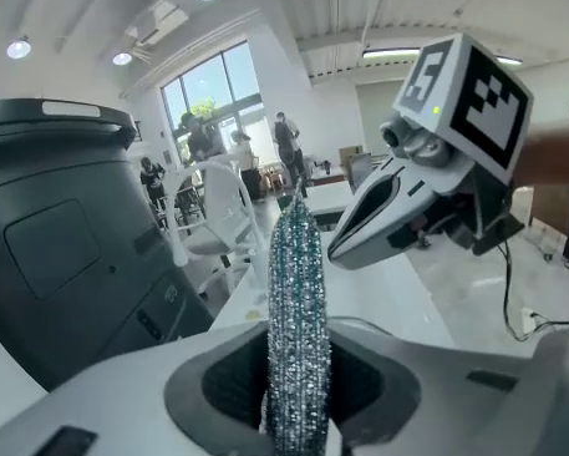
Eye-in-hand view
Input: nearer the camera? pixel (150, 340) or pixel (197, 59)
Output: pixel (150, 340)
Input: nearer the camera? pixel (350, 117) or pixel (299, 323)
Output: pixel (299, 323)
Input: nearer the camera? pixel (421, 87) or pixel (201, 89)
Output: pixel (421, 87)
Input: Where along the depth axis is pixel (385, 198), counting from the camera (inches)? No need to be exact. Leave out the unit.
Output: 7
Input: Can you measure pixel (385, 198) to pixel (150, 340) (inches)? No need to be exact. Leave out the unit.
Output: 20
